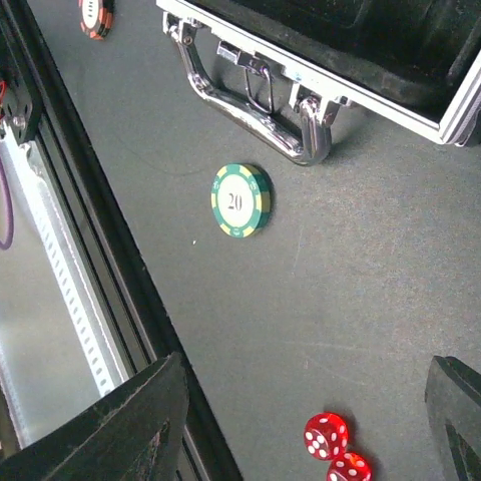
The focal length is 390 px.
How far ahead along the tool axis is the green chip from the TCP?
12.3 cm.
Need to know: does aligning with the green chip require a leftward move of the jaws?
Yes.
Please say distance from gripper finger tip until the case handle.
14.2 cm.
